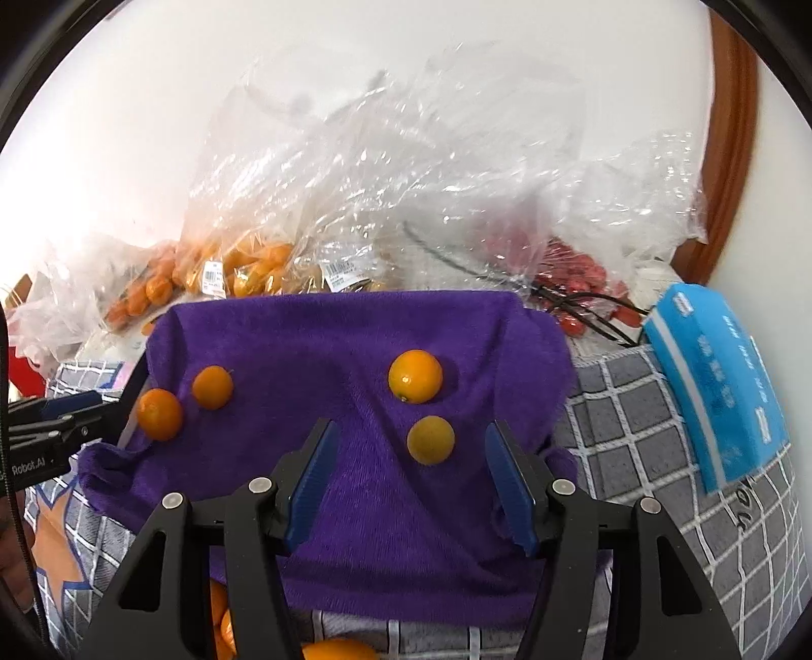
Prompt: Is the pixel column number of the checked cloth seen at (634, 406) higher than that of the image's centre column?
Response: Yes.

Prompt: If the checked cloth seen at (634, 406) were nudged toward the picture's centre line, which way would it travel, right or left?
Response: Left.

